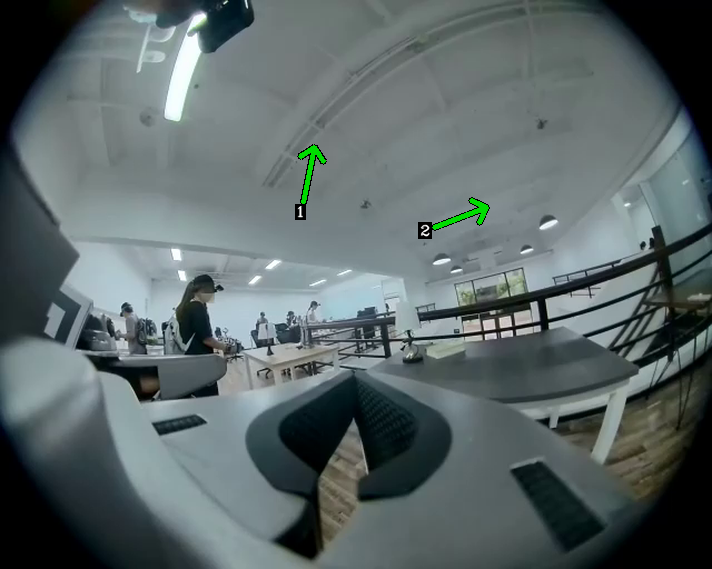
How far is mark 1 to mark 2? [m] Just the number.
4.29
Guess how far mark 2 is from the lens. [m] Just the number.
3.50
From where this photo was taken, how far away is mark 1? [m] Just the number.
1.88
